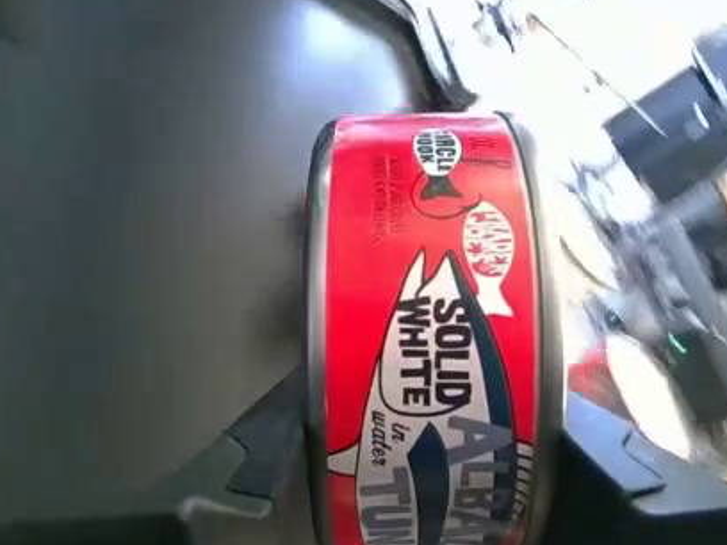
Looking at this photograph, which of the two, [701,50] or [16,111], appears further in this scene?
[701,50]

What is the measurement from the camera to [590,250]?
17.19 inches

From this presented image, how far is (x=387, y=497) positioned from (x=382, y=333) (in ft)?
0.075

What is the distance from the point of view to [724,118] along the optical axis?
3.349m

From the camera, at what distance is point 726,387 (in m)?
2.463

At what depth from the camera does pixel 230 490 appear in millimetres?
60

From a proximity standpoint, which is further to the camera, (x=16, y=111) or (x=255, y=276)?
(x=255, y=276)

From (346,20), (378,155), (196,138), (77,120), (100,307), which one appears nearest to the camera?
(378,155)

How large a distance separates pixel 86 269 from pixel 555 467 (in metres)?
0.245

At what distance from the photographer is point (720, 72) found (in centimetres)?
346.3

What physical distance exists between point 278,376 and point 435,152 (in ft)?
0.810

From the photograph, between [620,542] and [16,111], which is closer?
[620,542]

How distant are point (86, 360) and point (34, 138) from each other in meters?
0.115

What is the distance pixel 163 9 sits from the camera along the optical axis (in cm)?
39.5

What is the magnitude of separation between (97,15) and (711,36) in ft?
13.542

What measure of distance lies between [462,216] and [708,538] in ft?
0.153

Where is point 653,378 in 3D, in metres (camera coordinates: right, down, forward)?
(0.206, 0.075, 0.408)

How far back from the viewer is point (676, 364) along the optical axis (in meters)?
2.594

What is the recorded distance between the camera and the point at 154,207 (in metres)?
0.311

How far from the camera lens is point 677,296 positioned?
303.4 cm

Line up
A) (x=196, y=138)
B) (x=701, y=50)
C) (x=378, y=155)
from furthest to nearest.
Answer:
1. (x=701, y=50)
2. (x=196, y=138)
3. (x=378, y=155)

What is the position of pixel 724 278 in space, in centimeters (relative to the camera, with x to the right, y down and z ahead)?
(187.3, 3.3, 298.6)

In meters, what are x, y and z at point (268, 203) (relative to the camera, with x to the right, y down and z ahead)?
(-0.061, -0.044, 0.376)
